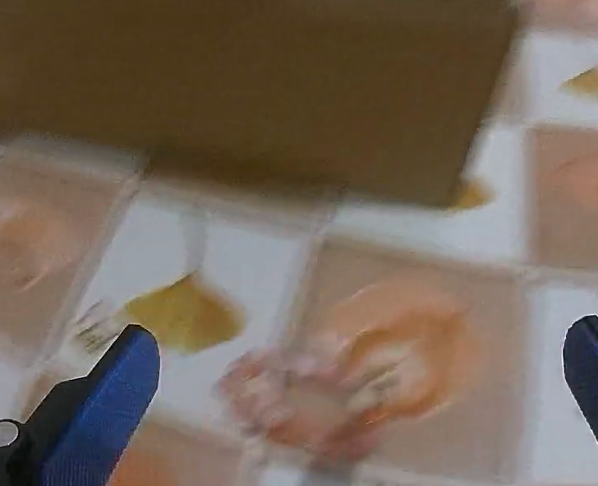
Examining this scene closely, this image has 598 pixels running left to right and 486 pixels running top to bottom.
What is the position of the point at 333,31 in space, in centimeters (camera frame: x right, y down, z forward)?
(1.1, -7.3, 16.3)

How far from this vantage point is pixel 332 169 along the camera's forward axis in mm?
229

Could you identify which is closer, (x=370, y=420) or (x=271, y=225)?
(x=370, y=420)

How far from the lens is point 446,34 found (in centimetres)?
15.4

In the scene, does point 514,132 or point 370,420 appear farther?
point 514,132

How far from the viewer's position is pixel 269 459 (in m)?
0.176

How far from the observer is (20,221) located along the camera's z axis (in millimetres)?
233

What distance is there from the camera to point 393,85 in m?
0.178

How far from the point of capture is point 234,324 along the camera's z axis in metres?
0.206

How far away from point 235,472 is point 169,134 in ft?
0.507

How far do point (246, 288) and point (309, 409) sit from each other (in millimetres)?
58

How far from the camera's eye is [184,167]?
0.819ft

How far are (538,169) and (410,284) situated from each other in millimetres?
100

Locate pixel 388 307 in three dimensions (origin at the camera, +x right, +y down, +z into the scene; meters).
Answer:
(0.037, 0.028, 0.209)

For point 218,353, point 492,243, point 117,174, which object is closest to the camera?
point 218,353

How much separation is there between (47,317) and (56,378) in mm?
30

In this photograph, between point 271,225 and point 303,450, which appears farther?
point 271,225

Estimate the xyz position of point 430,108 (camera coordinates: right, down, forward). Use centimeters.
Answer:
(5.0, -5.1, 18.3)

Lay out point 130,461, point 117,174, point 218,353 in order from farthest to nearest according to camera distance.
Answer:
point 117,174, point 218,353, point 130,461

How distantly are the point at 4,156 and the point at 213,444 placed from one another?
20.1cm

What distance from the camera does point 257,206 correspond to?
23.8 centimetres

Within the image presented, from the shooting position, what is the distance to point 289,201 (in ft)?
0.784

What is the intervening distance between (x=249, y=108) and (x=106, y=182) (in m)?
0.091
